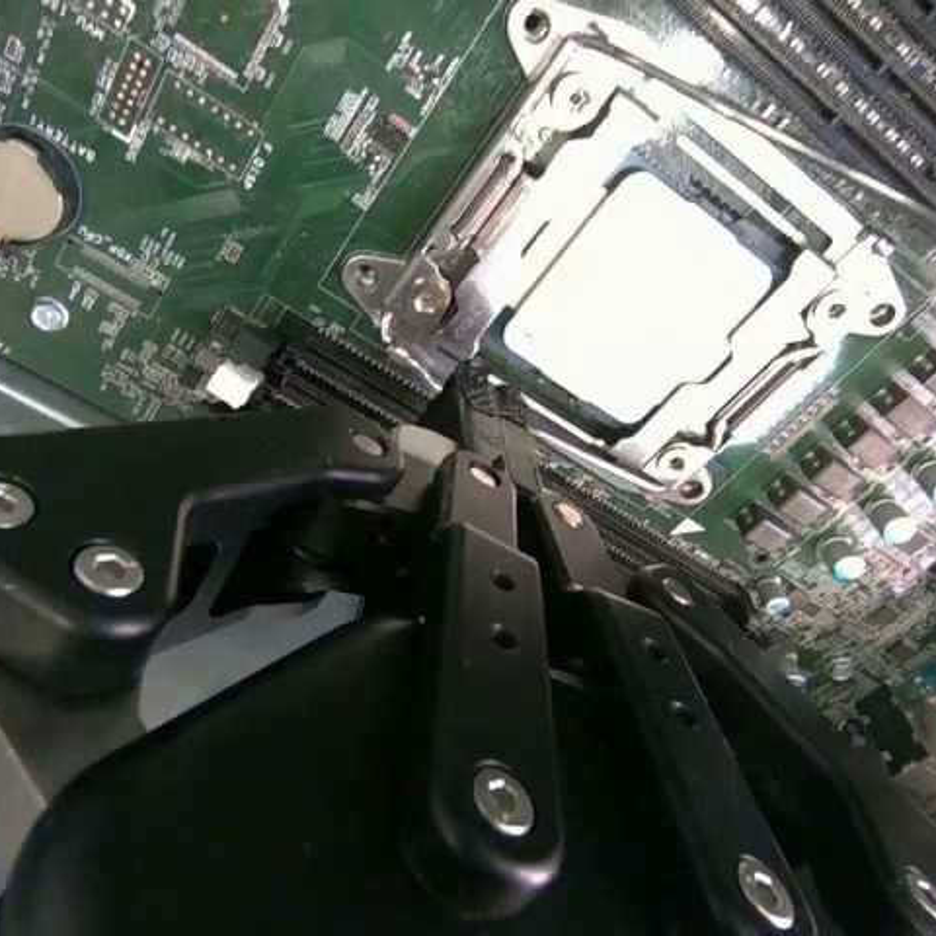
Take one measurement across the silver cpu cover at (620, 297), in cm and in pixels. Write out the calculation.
Real size ~ 6.7 cm
Edges: (545, 412), (734, 124)
Apparent size = sqrt((734 - 545)**2 + (412 - 124)**2) = 344 px
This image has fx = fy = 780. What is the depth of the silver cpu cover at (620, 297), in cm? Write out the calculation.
Depth = focal length * real size / apparent size = 780 * 6.7 / 344 = 15.2 cm
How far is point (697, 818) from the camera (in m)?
0.07
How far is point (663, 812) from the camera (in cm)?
7.1
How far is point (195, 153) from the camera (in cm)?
14.8
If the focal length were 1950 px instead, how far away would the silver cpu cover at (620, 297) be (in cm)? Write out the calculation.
Depth = focal length * real size / apparent size = 1950 * 6.7 / 344 = 38.0 cm
